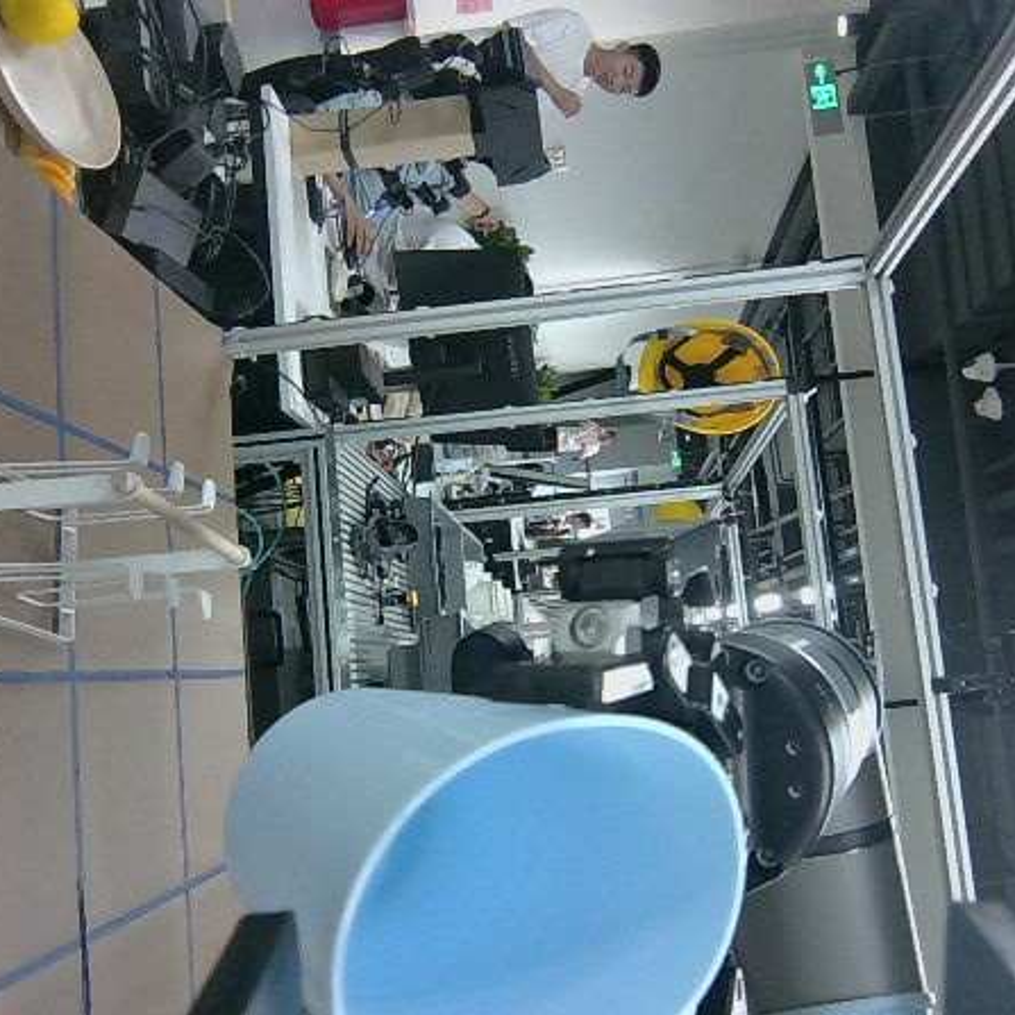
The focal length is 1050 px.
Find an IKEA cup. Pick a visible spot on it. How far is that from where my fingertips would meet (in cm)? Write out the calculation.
Where the fingertips would meet: at (617, 926), depth ~ 16.0 cm
IKEA cup: at (507, 875), depth ~ 26.6 cm
Forward = object depth - fingertip depth = 26.6 - 16.0 = 10.6 cm
Right of the fingertips ~ -2.0 cm
Down from the fingertips ~ 2.5 cm
Total distance = sqrt(forward**2 + right**2 + down**2) = sqrt(10.6**2 + (-2.0)**2 + 2.5**2) = 11.1 cm
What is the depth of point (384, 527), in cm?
228.4
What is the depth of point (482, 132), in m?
2.259
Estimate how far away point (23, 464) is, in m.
0.927
